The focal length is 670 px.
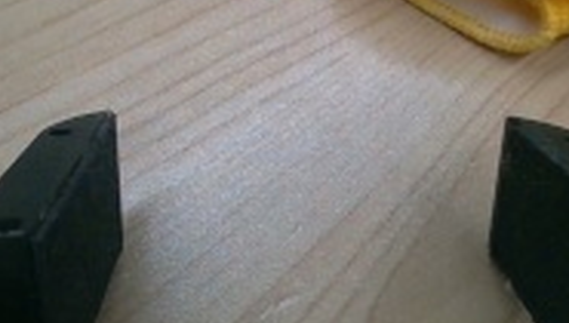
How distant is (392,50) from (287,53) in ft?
0.065

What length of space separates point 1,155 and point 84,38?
2.8cm

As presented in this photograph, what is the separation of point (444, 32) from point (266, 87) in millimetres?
37

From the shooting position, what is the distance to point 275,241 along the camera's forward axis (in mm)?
109

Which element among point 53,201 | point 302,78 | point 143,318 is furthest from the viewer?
point 302,78

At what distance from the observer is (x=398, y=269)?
10.8cm

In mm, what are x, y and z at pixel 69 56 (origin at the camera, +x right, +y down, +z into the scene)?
(-40, -20, 122)

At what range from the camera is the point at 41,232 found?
6.5 centimetres

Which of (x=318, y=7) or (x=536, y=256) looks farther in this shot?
(x=318, y=7)

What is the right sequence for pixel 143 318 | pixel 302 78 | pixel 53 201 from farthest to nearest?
1. pixel 302 78
2. pixel 143 318
3. pixel 53 201

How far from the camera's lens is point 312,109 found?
12.0cm

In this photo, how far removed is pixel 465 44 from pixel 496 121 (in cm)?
1.7

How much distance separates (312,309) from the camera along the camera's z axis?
105 millimetres

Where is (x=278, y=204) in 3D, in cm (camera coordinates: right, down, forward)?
(-0.1, 0.7, 11.2)

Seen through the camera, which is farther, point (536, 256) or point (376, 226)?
point (376, 226)

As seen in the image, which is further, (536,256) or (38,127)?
(38,127)

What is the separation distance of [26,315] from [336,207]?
5.9cm

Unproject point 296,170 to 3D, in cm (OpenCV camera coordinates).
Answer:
(0.2, 0.1, 11.5)

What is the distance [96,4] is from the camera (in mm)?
128

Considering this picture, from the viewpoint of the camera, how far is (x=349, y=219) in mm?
112

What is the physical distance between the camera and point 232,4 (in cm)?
13.0

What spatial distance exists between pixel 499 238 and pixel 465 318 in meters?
0.014

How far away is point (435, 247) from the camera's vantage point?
11.0 cm
